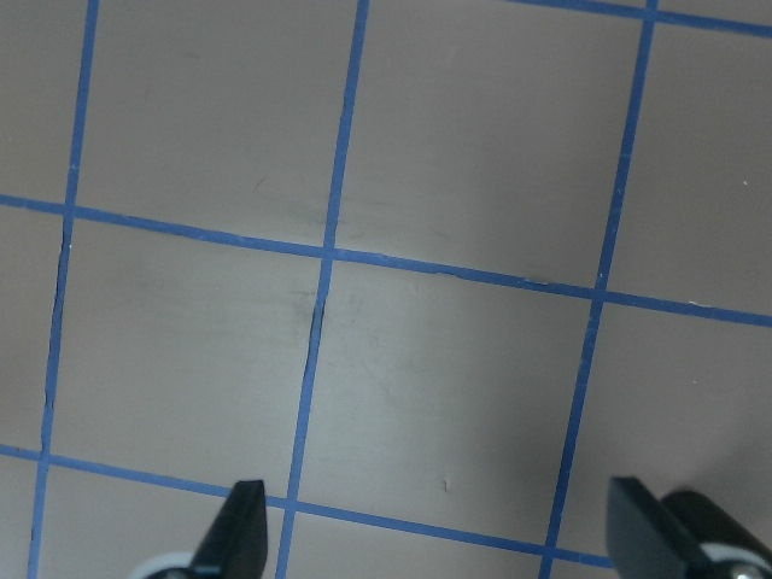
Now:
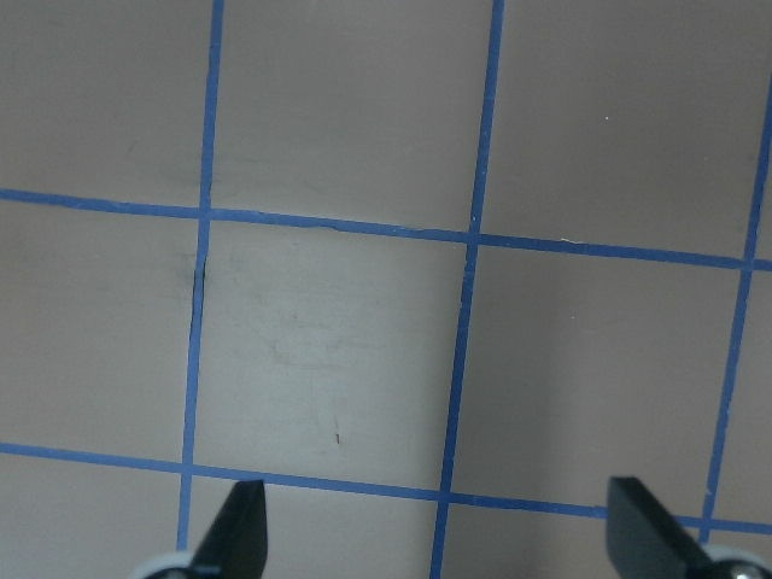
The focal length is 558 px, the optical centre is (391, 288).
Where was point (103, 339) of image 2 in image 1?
[216, 371]
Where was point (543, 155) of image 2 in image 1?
[677, 215]
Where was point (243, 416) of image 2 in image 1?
[351, 457]
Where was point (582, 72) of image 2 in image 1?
[722, 135]
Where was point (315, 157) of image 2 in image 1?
[444, 204]
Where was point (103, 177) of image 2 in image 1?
[229, 211]
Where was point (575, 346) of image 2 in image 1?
[695, 410]
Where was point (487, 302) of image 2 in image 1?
[608, 359]
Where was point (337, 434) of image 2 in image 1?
[444, 482]
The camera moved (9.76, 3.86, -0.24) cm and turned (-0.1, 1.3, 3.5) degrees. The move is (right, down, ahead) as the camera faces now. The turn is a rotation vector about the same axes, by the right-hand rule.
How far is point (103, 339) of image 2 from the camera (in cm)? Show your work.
In image 1: (216, 371)
Lens distortion: small
With the camera's turn undone = (216, 371) rotated by (0.1, -1.3, -3.5) degrees = (207, 382)
Shift in x = 207 - 103 = 104 px
Pixels from centre = 207 - 391 = -184 px
Depth = (focal length * move right - pixels from centre * move ahead) / shift = (558 * 9.76 - (-184) * (-0.24)) / 104 = (5446.08 - 44.16) / 104 = 5401.92 / 104 = 51.9 cm
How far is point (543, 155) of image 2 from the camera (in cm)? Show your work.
In image 1: (677, 215)
Lens distortion: small
With the camera's turn undone = (677, 215) rotated by (0.1, -1.3, -3.5) degrees = (656, 198)
Shift in x = 656 - 543 = 113 px
Pixels from centre = 656 - 391 = 265 px
Depth = (focal length * move right - pixels from centre * move ahead) / shift = (558 * 9.76 - 265 * (-0.24)) / 113 = (5446.08 - (-63.6)) / 113 = 5509.68 / 113 = 48.8 cm
